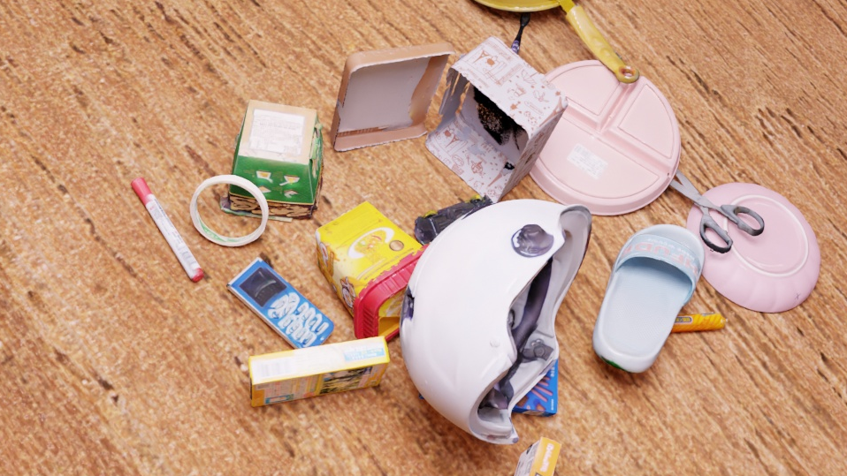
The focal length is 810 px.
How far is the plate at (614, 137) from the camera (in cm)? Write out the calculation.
Opposite edges: (597, 60), (597, 215)
Real size: about 20.8 cm
Size in pixels = 215 - 60 = 155 px
Distance from the camera = focal length * real size / size in pixels = 810 * 20.8 / 155 = 108.7 cm
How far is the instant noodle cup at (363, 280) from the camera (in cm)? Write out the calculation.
Opposite edges: (364, 202), (364, 338)
Real size: about 15.3 cm
Size in pixels = 338 - 202 = 136 px
Distance from the camera = focal length * real size / size in pixels = 810 * 15.3 / 136 = 91.1 cm
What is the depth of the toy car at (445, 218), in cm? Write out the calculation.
Opposite edges: (416, 239), (485, 196)
Real size: about 10.1 cm
Size in pixels = sqrt((485 - 416)^2 + (239 - 196)^2) = 81 px
Distance from the camera = focal length * real size / size in pixels = 810 * 10.1 / 81 = 101.0 cm
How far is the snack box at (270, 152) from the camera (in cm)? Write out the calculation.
Opposite edges: (272, 103), (273, 219)
Real size: about 13.6 cm
Size in pixels = sqrt((273 - 272)^2 + (219 - 103)^2) = 116 px
Distance from the camera = focal length * real size / size in pixels = 810 * 13.6 / 116 = 95.0 cm
